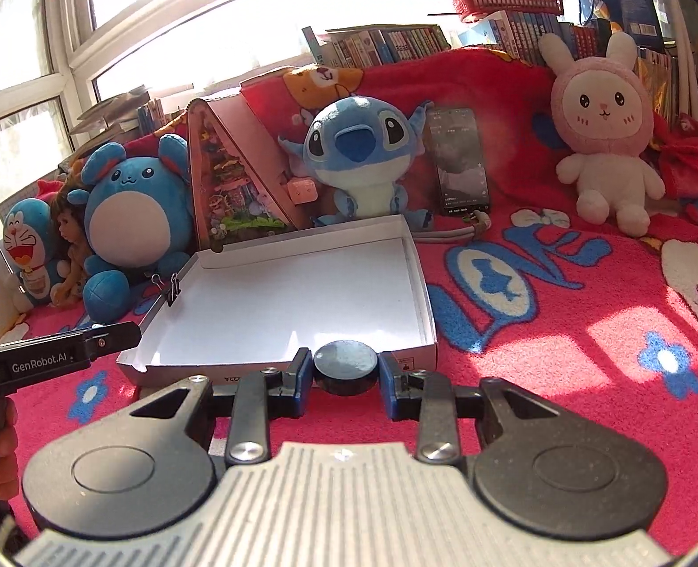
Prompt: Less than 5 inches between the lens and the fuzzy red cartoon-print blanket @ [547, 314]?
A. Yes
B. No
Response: B.

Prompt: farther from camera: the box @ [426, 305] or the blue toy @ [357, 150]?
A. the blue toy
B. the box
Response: A.

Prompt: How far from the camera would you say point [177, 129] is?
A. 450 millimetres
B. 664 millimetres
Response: A.

